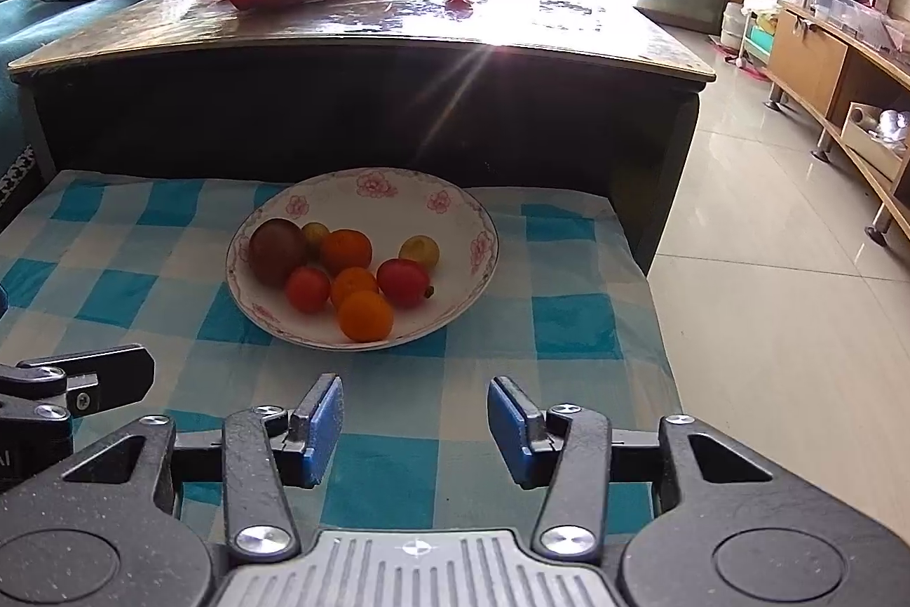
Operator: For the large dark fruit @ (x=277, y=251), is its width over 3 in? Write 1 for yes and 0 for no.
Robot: 0
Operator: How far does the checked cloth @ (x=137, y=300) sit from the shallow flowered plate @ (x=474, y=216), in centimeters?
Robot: About 24.9 cm.
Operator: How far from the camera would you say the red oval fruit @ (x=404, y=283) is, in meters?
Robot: That's 0.309 m.
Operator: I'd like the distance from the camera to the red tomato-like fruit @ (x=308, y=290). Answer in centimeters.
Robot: Estimated at 30.8 cm.
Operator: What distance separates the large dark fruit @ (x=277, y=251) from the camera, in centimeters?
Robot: About 31.3 cm from the camera.
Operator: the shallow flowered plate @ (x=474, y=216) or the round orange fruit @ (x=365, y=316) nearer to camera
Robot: Should be the round orange fruit.
